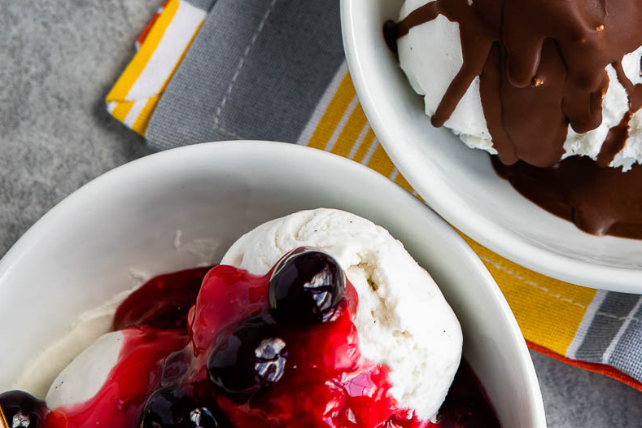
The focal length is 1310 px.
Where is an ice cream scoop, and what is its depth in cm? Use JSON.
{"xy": [382, 297], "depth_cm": 27.7}
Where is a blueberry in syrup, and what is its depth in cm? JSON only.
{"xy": [247, 359], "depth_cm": 25.3}
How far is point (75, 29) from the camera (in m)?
0.351
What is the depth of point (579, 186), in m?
0.318
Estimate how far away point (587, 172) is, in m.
0.319
